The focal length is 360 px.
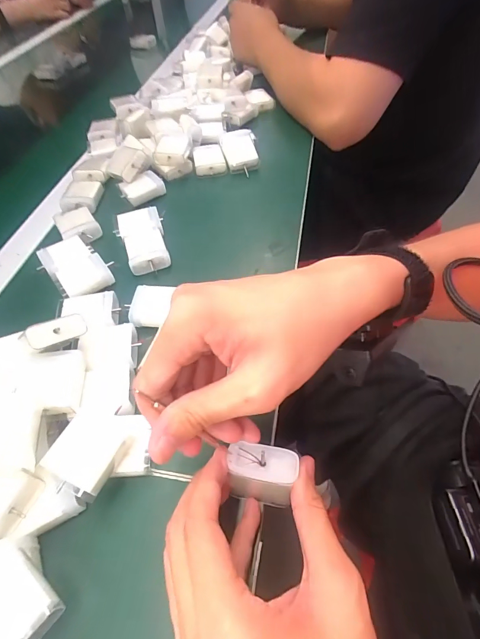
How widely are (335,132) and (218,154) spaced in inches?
6.67

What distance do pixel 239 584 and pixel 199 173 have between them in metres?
0.459

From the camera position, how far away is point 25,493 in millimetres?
226

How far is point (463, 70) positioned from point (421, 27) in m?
0.112

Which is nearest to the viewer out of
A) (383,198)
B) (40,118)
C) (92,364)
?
(92,364)

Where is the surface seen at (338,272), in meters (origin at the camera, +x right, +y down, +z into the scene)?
(0.057, -0.027, 0.207)

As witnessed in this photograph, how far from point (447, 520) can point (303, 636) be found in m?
0.201

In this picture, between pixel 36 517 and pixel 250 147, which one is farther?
pixel 250 147

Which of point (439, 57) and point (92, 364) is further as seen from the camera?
point (439, 57)

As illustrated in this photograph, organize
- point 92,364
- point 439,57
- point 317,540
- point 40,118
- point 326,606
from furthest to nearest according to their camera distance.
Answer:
point 40,118, point 439,57, point 92,364, point 317,540, point 326,606

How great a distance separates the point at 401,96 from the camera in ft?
1.771

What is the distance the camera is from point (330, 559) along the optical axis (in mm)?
176

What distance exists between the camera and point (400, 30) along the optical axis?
18.01 inches

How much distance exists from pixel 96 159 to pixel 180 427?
47.1 cm

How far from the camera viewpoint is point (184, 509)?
192 millimetres

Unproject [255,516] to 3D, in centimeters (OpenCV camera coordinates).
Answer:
(1.0, 12.4, 22.4)

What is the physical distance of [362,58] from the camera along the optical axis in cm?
47.0

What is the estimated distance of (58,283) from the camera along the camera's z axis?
0.358 meters

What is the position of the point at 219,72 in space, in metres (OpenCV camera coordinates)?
(-0.034, -0.409, 0.599)

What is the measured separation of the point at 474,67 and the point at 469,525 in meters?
0.608

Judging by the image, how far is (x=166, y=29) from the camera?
66.96 inches

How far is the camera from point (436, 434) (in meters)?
0.407

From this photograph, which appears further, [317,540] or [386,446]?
[386,446]
